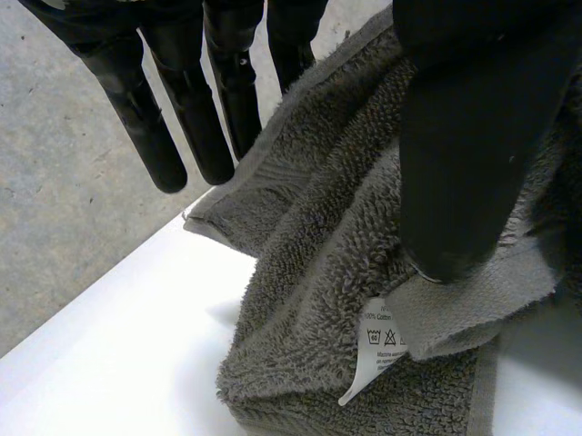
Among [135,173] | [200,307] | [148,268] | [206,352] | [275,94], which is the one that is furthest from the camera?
[275,94]

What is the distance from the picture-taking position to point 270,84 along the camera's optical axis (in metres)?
0.708

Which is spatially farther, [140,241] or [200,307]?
[140,241]

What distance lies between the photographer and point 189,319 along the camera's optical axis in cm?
33.2

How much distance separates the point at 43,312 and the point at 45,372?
0.156 metres

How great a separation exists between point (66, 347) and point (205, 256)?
0.189m

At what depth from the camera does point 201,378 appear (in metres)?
0.257

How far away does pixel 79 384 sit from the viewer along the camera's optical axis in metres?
0.332

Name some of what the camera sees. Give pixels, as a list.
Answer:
- white care label [375,350]

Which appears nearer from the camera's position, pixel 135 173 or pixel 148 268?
pixel 148 268

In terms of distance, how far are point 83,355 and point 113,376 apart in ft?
0.282

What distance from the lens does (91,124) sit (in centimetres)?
52.8

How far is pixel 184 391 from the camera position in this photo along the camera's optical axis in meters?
0.253

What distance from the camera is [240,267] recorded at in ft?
1.194

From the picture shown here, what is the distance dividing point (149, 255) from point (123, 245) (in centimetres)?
7.7

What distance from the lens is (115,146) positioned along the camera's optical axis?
54.9cm

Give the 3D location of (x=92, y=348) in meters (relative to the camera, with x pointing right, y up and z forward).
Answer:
(-0.212, -0.136, 0.377)

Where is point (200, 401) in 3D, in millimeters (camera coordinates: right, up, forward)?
(-61, -122, 238)
